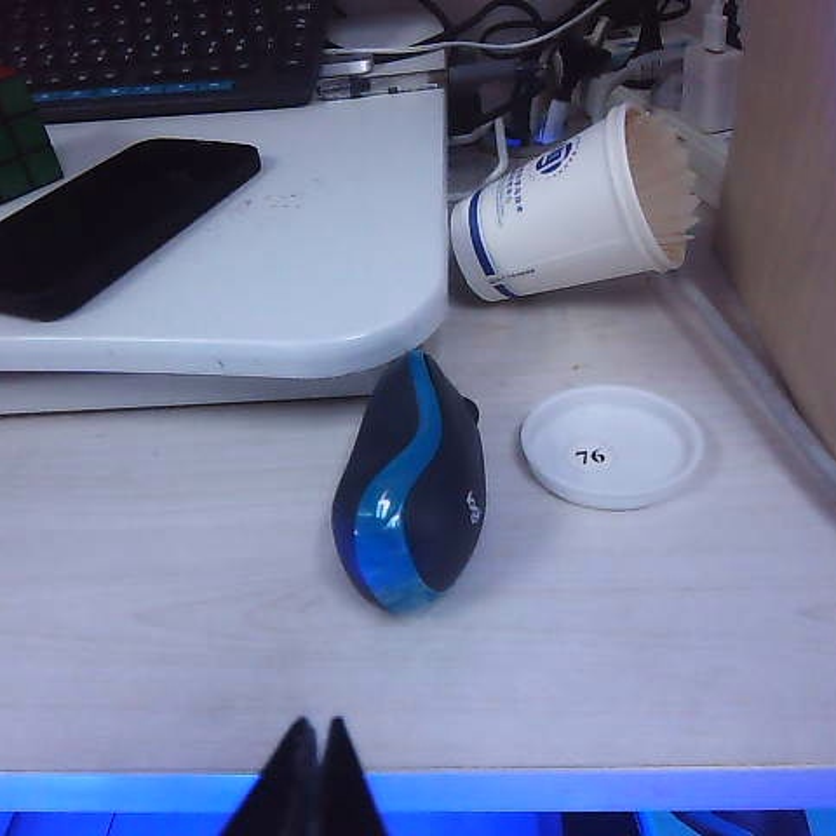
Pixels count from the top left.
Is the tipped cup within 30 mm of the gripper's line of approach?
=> no
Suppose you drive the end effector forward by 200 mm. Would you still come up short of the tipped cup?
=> yes
